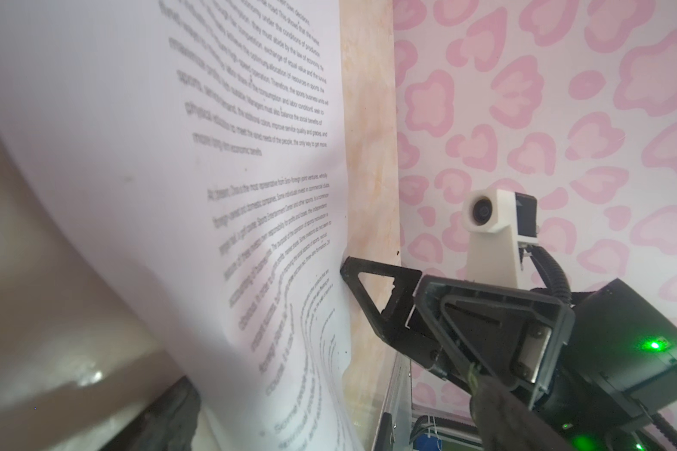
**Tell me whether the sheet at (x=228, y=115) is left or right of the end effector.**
Left.

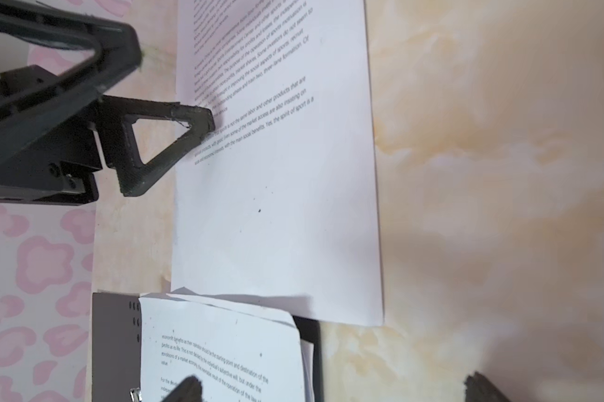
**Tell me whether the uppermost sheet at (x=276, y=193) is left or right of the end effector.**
Left.

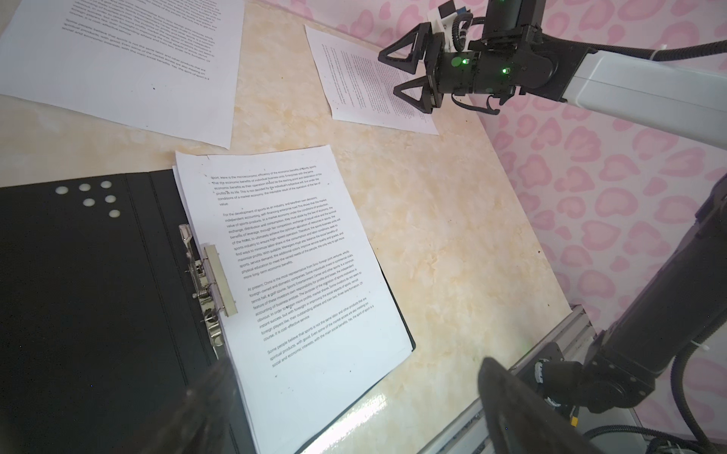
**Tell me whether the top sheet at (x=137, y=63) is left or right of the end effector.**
Left.

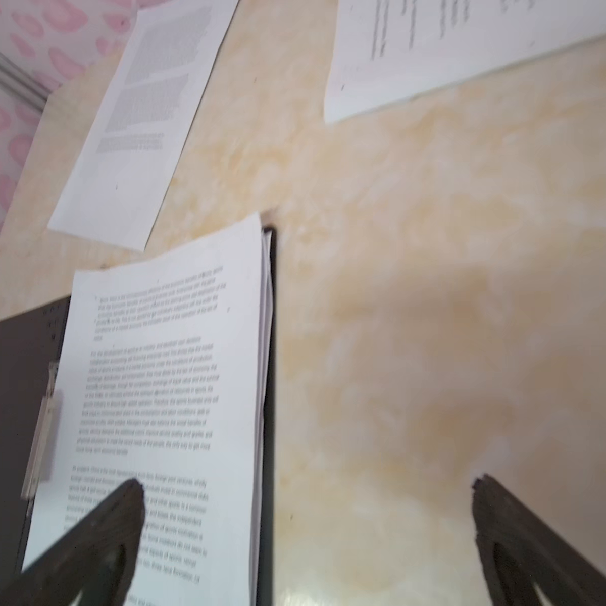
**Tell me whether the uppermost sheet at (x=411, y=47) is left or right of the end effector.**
Right.

